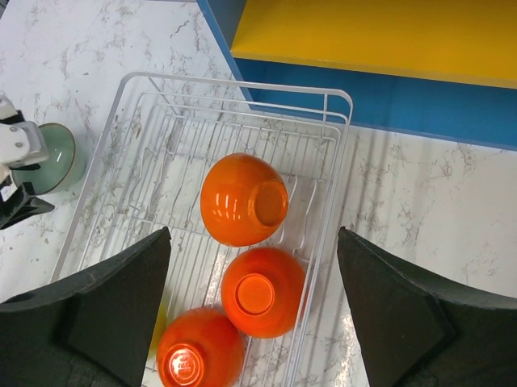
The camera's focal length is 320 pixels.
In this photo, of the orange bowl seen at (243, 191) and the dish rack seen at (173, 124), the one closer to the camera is the orange bowl.
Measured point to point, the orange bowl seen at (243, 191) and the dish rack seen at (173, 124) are 24.8 centimetres apart.
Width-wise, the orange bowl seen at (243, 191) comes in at 9.8 centimetres.
